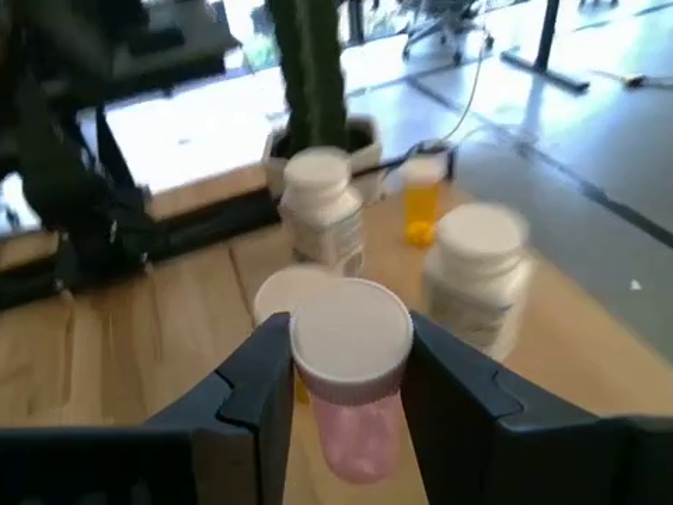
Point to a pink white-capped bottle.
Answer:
(355, 422)

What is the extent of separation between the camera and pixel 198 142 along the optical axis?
106.79 inches

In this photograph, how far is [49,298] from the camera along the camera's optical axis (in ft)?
1.831

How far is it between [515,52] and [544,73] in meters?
0.324

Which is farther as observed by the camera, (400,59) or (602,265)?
(400,59)

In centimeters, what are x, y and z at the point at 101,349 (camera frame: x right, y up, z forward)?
(-26.2, -10.8, 48.5)

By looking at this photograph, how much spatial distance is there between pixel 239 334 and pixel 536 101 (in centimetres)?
264.7

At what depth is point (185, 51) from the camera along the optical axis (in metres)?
0.853

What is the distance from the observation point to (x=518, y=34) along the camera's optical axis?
331.3 cm

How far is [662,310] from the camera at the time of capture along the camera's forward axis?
1.489 metres

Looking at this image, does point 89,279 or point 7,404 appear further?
point 89,279

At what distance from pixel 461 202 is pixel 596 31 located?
3.596m

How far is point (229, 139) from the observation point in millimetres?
2694

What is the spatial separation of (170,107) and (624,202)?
2825 mm

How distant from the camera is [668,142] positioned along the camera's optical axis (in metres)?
2.174

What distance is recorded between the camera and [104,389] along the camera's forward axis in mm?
445

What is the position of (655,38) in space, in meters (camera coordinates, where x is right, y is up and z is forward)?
(1.996, 1.346, 2.971)

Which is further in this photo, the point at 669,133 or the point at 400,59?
the point at 400,59
